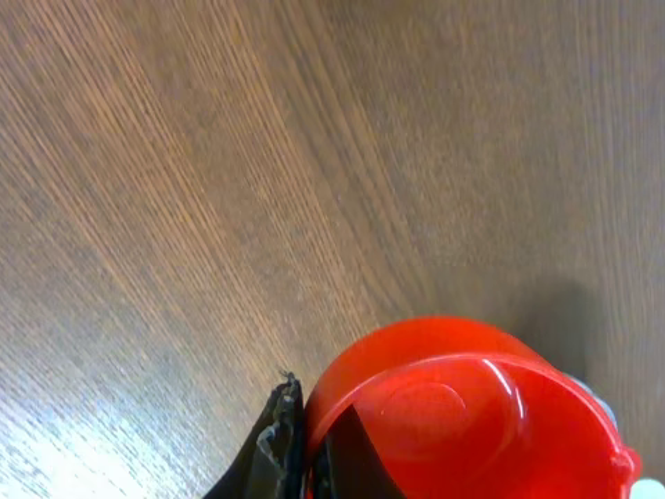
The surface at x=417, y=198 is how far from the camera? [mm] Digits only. 241
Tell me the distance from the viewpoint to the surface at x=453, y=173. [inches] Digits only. 10
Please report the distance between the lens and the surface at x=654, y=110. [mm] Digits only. 305
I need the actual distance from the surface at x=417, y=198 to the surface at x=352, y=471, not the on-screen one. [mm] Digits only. 195
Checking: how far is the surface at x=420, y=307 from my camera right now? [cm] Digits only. 26
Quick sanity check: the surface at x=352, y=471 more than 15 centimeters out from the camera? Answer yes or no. No.
